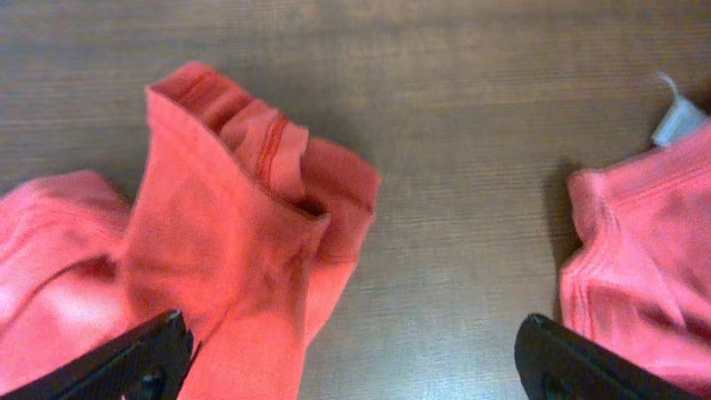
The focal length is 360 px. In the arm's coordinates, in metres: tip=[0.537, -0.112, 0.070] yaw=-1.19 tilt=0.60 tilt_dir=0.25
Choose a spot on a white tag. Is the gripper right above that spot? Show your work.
White tag: pixel (678, 117)
Where the gripper would land: (338, 300)
Offset right in the picture ≈ 0.181 m
Offset up in the picture ≈ 0.095 m
Picture right, in the arm's axes = (cos(yaw), sin(yaw)) = (cos(-1.19), sin(-1.19)) = (0.372, -0.928)
Picture up, in the arm's axes = (-sin(yaw), cos(yaw)) = (0.928, 0.372)
Move = offset right × picture right + offset up × picture up = 0.181 × (0.372, -0.928) + 0.095 × (0.928, 0.372) = (0.155, -0.133) m
New position = tip + move = (0.537, -0.112) + (0.155, -0.133) = (0.692, -0.245) m
Distance to move = √(0.155² + (-0.133)²) = 0.204 m
Lined up (within 0.02 m)? 0.204 ≥ 0.02, so no
